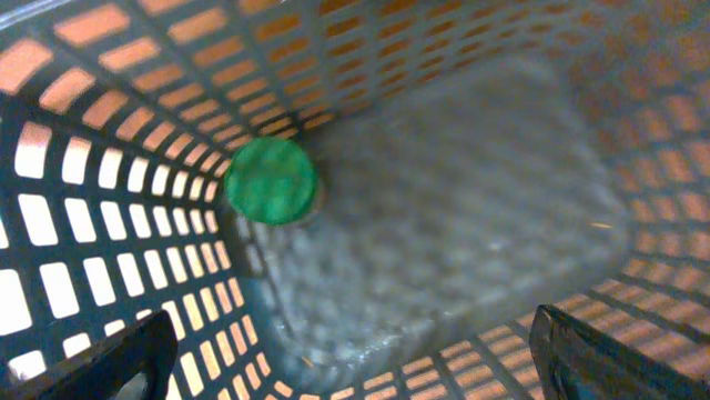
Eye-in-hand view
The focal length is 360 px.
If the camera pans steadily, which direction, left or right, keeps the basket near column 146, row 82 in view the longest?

left

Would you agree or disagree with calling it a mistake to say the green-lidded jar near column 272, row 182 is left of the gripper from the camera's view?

disagree

